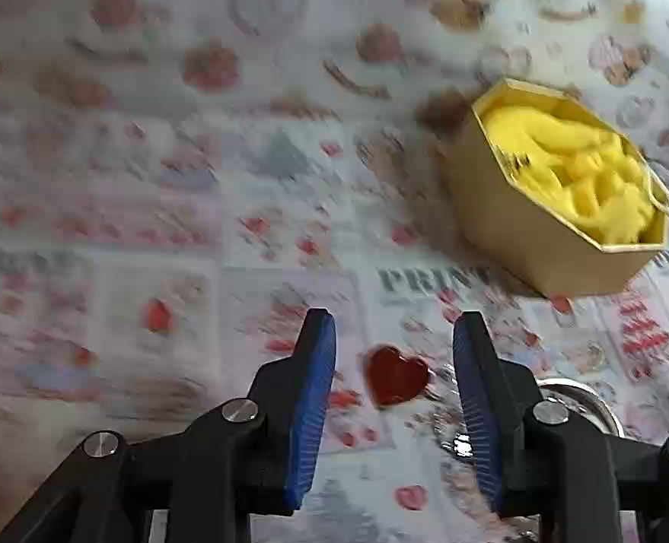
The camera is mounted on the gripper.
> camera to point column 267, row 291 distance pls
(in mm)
About 177 millimetres
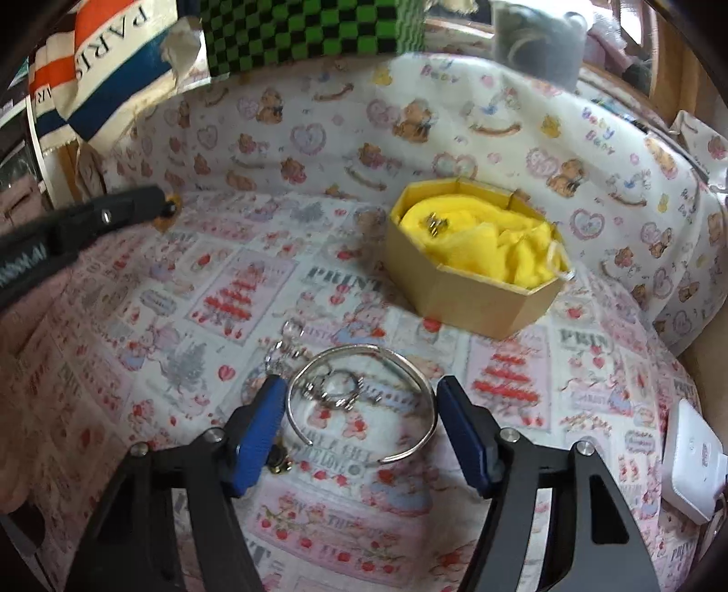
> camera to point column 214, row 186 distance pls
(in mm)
About 287 millimetres
